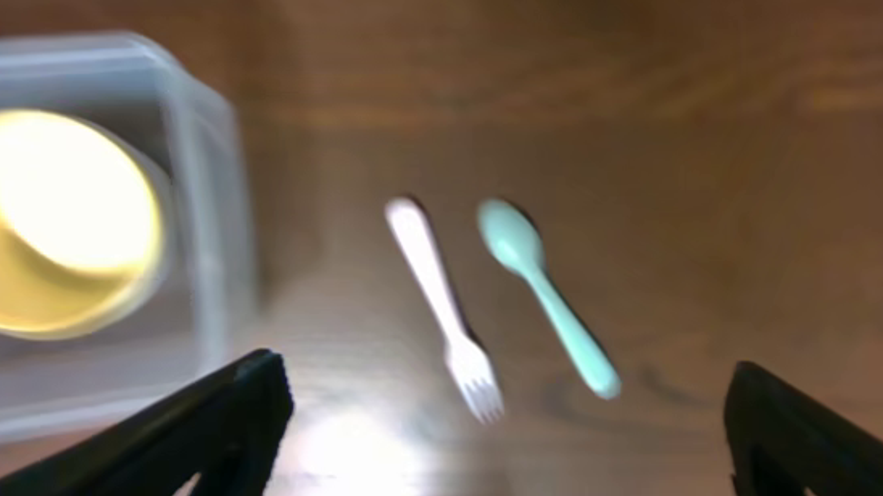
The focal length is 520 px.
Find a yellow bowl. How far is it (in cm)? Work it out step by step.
Pixel: (76, 187)
Edge pixels: (78, 121), (78, 335)
Apparent size = 335 - 121 = 214 px
Physical size ≈ 12.2 cm
Distance from the camera = focal length · physical size / apparent size = 520 · 12.2 / 214 = 29.6 cm
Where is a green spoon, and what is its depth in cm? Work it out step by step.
Pixel: (509, 235)
Edge pixels: (485, 202), (619, 387)
Apparent size = √((619 - 485)² + (387 - 202)²) = 228 px
Physical size ≈ 16.8 cm
Distance from the camera = focal length · physical size / apparent size = 520 · 16.8 / 228 = 38.3 cm
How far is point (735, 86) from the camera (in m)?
0.386
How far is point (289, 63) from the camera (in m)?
0.355
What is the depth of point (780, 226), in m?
0.393
